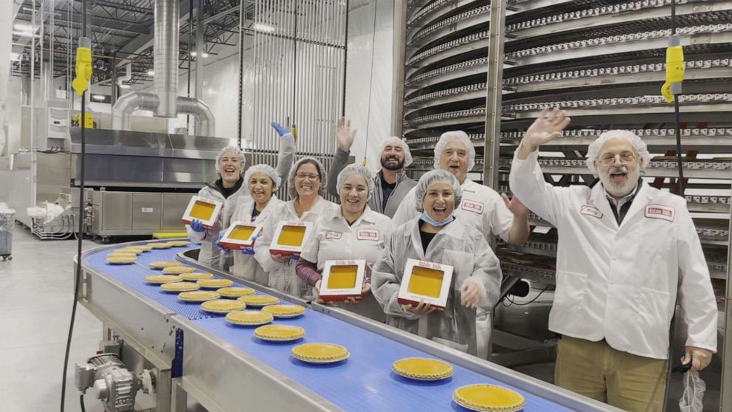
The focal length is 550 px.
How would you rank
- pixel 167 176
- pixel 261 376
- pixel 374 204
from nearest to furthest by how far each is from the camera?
pixel 261 376, pixel 374 204, pixel 167 176

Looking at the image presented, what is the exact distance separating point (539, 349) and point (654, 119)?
1803 mm

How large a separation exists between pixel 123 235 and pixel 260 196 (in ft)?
21.9

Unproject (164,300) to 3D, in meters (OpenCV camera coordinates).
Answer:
(-0.75, 0.35, 2.03)

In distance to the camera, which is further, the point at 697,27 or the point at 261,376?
the point at 697,27

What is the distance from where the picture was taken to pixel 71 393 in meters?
3.02

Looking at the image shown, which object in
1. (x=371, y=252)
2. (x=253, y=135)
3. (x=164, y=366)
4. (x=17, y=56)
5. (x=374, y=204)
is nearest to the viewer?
(x=164, y=366)

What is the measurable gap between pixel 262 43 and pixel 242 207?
3458mm

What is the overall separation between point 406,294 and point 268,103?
4778 millimetres

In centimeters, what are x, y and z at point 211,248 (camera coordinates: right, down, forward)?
(-95, 26, 336)

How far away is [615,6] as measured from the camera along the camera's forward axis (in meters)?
2.64

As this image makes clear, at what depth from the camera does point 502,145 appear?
3174 millimetres

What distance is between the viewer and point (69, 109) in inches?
382

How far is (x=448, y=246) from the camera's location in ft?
6.72

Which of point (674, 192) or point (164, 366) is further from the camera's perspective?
point (674, 192)

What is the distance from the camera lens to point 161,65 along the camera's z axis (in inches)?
355

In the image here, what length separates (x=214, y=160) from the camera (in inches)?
372

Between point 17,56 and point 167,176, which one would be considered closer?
point 167,176

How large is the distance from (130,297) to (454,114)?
2230 millimetres

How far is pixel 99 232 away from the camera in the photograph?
8195mm

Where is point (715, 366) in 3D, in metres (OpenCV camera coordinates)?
(2.57, 1.18, 4.02)

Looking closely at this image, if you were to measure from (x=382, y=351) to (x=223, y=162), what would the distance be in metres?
2.19

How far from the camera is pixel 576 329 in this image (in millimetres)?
1927
